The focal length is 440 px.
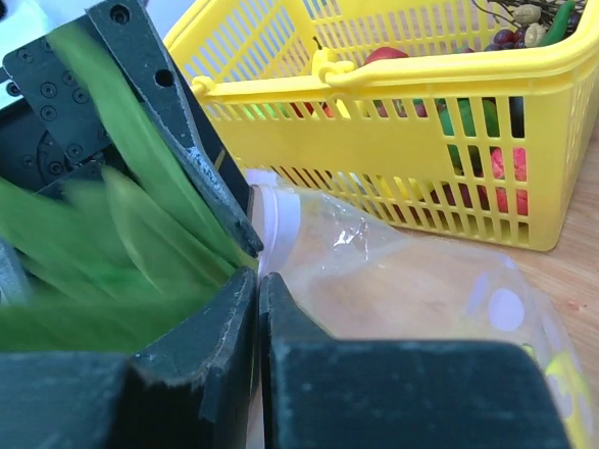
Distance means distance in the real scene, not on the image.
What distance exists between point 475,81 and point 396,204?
0.206 metres

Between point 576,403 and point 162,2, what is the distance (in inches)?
32.49

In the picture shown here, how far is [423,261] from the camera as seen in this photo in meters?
0.444

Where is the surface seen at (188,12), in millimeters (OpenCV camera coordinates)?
(-137, -261, 529)

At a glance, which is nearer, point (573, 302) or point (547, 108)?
point (547, 108)

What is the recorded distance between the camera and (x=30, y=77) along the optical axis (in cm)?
16.8

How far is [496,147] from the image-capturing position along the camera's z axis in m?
0.317

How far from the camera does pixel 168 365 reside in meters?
0.071

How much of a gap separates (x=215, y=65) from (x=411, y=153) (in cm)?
32.5

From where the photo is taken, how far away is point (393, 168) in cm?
39.0

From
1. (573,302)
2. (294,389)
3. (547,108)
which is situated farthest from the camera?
(573,302)

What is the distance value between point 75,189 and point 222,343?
124 mm

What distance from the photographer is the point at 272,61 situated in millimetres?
629

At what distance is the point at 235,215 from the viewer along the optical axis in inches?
5.86

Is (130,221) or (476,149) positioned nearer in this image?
(130,221)

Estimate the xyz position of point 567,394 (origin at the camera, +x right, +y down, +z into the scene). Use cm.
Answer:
(19.5, 12.4, 32.8)

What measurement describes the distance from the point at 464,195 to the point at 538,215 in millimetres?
57

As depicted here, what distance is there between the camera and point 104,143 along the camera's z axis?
0.183 metres

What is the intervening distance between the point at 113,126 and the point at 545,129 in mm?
248

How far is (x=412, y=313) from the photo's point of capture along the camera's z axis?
412mm

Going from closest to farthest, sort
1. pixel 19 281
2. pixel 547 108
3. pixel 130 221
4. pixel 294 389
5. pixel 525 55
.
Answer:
pixel 294 389, pixel 19 281, pixel 130 221, pixel 525 55, pixel 547 108

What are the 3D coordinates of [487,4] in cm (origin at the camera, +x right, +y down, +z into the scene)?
(21.4, -25.1, 50.9)

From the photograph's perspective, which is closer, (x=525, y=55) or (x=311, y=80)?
(x=525, y=55)
